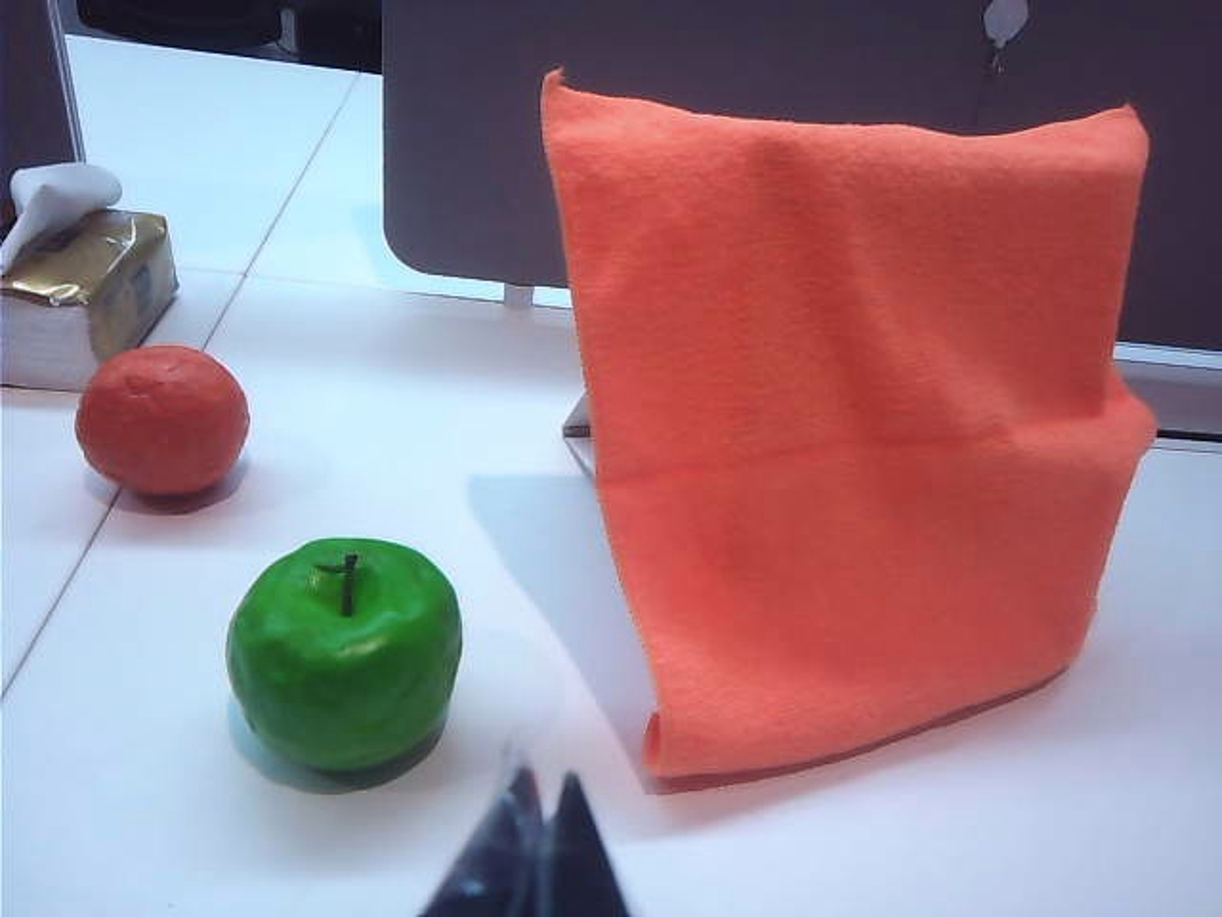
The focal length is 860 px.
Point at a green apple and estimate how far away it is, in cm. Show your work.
Position in the image: (346, 656)
Edges: (318, 776), (365, 540)
Size in the image = sqrt((365 - 318)^2 + (776 - 540)^2) = 241 px
Actual size: about 8.3 cm
Distance from the camera = focal length * actual size / size in the image = 860 * 8.3 / 241 = 29.6 cm
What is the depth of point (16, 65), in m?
0.542
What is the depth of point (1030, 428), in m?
0.371
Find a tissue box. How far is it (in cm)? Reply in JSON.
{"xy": [83, 291], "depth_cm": 47.1}
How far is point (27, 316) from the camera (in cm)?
46.5
